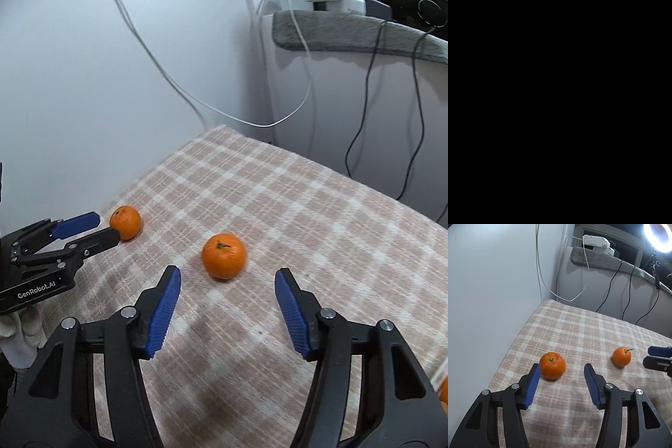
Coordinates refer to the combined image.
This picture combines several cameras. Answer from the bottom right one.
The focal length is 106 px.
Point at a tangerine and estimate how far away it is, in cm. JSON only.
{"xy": [552, 365], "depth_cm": 13.4}
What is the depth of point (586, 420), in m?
0.11
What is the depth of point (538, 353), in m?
0.18
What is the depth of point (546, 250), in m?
0.21
